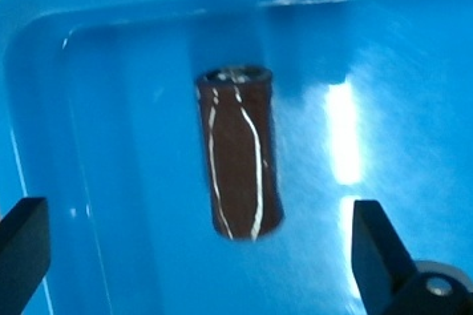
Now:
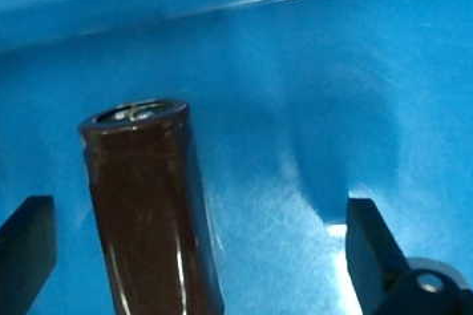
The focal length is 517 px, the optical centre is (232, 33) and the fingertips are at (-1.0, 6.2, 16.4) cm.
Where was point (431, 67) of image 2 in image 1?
[449, 55]
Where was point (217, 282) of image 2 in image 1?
[280, 197]
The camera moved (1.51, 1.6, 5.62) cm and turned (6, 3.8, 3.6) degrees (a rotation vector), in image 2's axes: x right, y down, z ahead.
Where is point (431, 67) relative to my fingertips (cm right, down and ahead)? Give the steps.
Same point in image 1: (449, 55)
Lens distortion: small
Without the rotation = (449, 55) rotated by (-6, -3.8, -3.6) degrees = (414, 96)
Shift in y = 96 − 67 = 29 px
Pixels from centre = 96 − 33 = 63 px
Depth = (focal length × move down − pixels from centre × move ahead) / shift = (517 × 1.6 − 63 × 5.62) / 29 = (827.2 − 354.06) / 29 = 473.14 / 29 = 16.3 cm
Right of the camera = (x − centre x) × depth / focal length = (431 − 232) × 16.3 / 517 = 6.3 cm
Down from the camera = (y − centre y) × depth / focal length = (67 − 33) × 16.3 / 517 = 1.1 cm
From the fingertips = (right, down, depth) − fingertips = (6.3, 1.1, 16.3) − (-1.0, 6.2, 16.4) = (7.3, -5.1, -0.1) cm
Between the fingers? no
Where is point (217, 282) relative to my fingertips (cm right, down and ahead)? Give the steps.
Same point in image 1: (280, 197)
Lens distortion: small
Without the rotation = (280, 197) rotated by (-6, -3.8, -3.6) degrees = (259, 255)
Shift in x = 259 − 217 = 42 px
Pixels from centre = 259 − 232 = 27 px
Depth = (focal length × move right − pixels from centre × move ahead) / shift = (517 × 1.51 − 27 × 5.62) / 42 = (780.67 − 151.74) / 42 = 628.93 / 42 = 15.0 cm
Right of the camera = (x − centre x) × depth / focal length = (217 − 232) × 15.0 / 517 = -0.4 cm
Down from the camera = (y − centre y) × depth / focal length = (282 − 33) × 15.0 / 517 = 7.2 cm
From the fingertips = (right, down, depth) − fingertips = (-0.4, 7.2, 15.0) − (-1.0, 6.2, 16.4) = (0.6, 1.0, -1.4) cm
Between the fingers? yes
